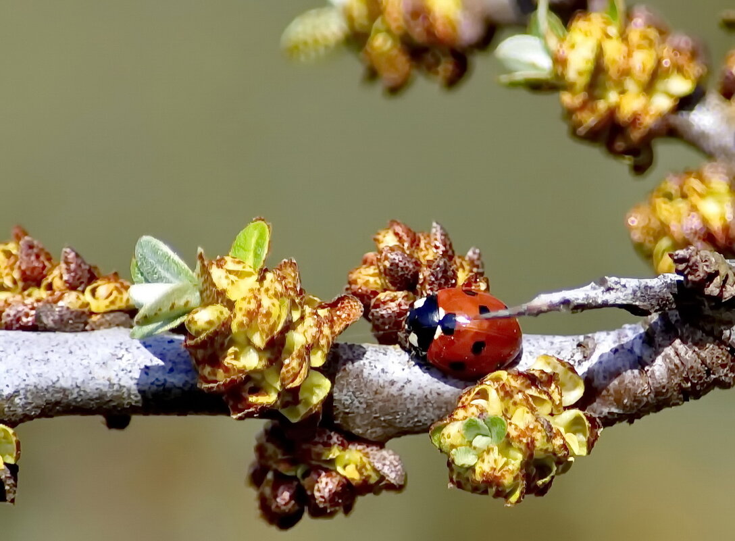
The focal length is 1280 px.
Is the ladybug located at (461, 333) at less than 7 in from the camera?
Yes
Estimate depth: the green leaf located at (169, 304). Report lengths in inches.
2.9 in
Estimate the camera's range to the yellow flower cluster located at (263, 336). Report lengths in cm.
7.6 cm
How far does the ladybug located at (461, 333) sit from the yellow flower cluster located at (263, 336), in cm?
1.4 cm
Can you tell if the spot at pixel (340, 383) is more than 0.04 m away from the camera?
Yes
